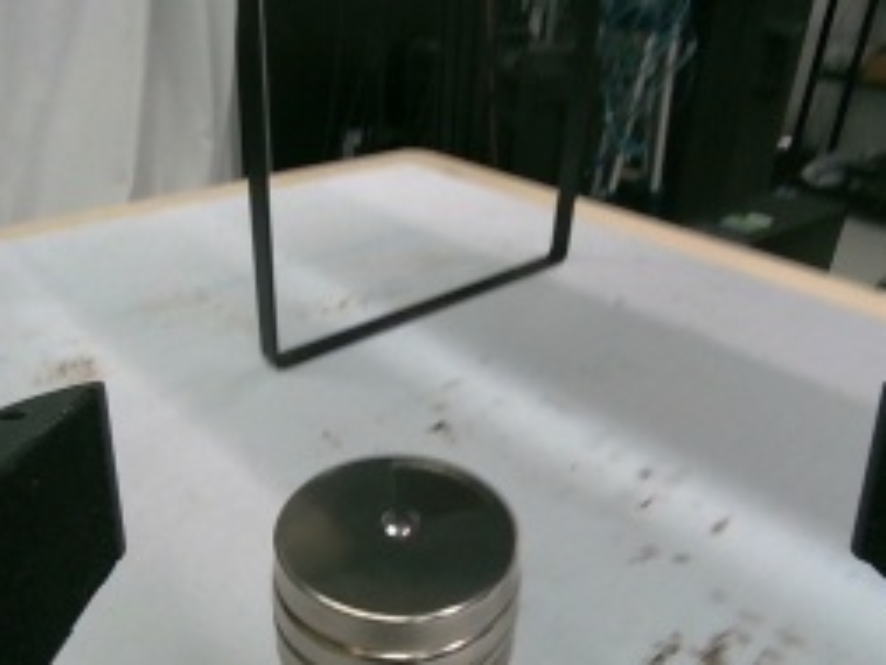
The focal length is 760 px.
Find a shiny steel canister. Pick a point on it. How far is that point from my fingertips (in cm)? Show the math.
Where the fingertips would meet: pixel (476, 406), depth ≈ 11.2 cm
Shiny steel canister: pixel (393, 537), depth ≈ 12.3 cm
Ahead = object depth - fingertip depth = 12.3 - 11.2 = 1.1 cm
Right of the fingertips ≈ -1.2 cm
Down from the fingertips ≈ 2.2 cm
Distance = √(ahead² + right² + down²) = √(1.1² + (-1.2)² + 2.2²) = 2.7 cm
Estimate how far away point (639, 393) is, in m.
0.315
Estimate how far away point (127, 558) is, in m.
0.226
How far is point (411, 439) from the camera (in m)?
0.282
